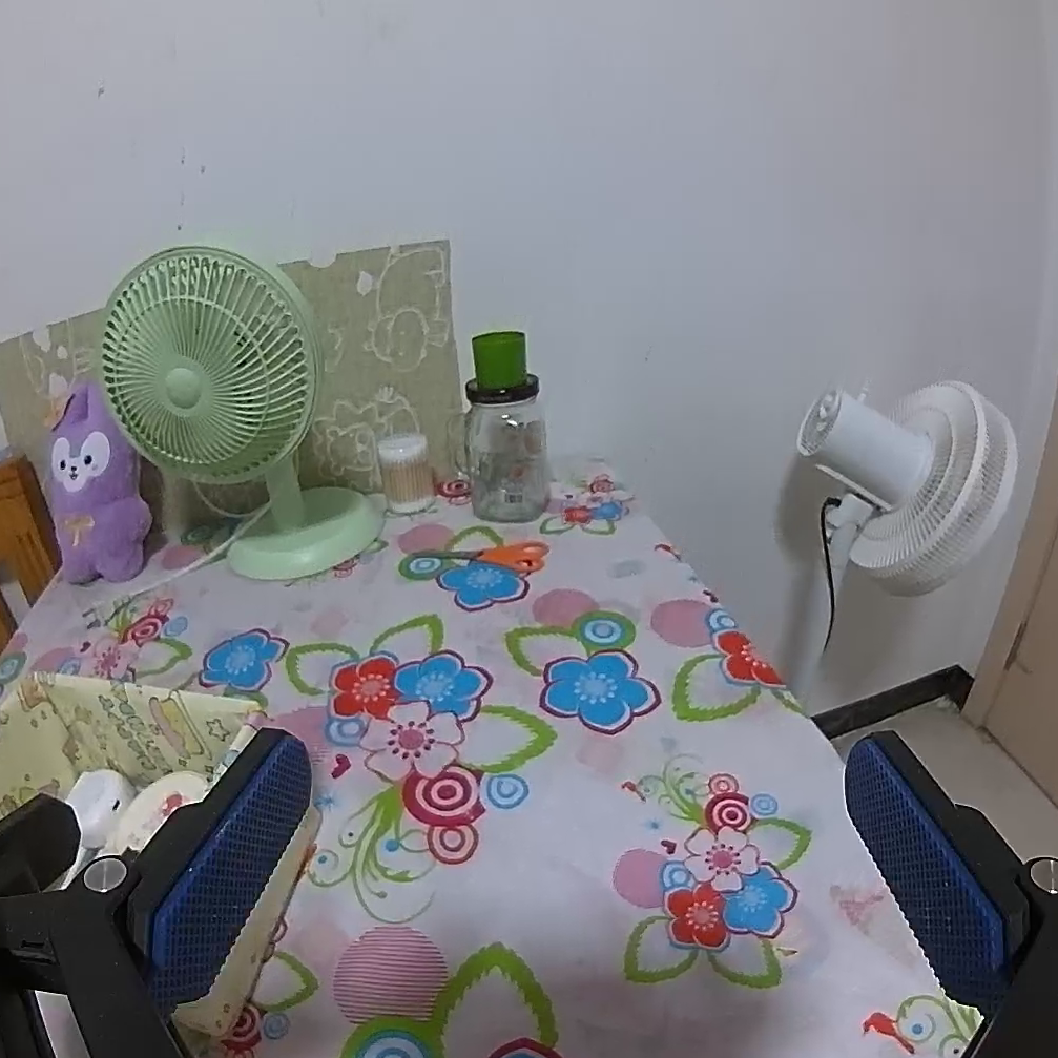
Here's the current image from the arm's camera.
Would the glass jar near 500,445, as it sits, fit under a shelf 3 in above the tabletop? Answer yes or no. No.
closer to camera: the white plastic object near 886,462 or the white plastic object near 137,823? white plastic object near 137,823
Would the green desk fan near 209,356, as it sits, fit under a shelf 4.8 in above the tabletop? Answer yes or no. No.
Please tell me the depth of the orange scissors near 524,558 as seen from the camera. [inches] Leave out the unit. 23.3
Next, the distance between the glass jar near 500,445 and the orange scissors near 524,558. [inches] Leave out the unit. 4.5
